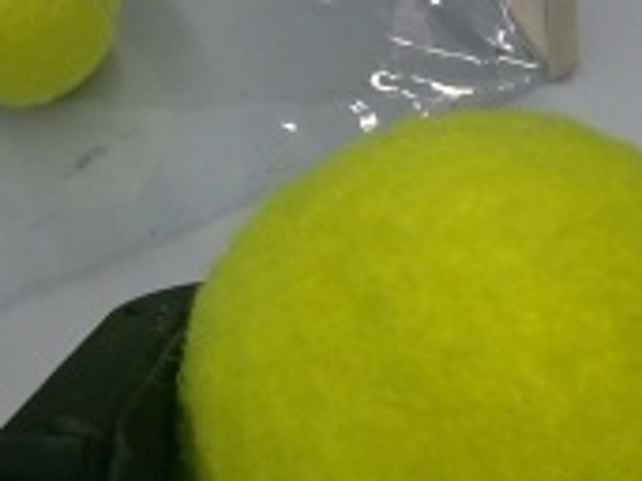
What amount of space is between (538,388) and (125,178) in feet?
0.726

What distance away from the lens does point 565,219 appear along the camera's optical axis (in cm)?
7.2

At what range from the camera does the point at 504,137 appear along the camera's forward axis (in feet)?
0.267

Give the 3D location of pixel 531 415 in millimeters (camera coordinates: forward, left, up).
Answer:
(65, -17, -14)

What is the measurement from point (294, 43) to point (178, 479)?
0.224 metres

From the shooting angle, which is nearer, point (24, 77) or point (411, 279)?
point (411, 279)

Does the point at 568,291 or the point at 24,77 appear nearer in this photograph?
the point at 568,291

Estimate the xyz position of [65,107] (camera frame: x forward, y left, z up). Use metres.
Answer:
(0.281, 0.083, 0.043)

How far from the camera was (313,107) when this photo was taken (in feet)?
0.911

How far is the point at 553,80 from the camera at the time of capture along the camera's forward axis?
27.9cm

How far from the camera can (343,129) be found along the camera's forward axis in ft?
0.898

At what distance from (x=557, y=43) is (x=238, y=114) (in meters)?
0.108

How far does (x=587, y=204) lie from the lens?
0.074 m

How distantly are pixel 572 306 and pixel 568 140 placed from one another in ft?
0.068

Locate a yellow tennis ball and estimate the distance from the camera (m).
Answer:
(493,415), 0.065 m

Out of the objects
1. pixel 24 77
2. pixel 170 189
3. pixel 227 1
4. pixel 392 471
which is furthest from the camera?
pixel 227 1

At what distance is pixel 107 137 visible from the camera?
276 mm

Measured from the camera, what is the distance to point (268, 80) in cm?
28.2
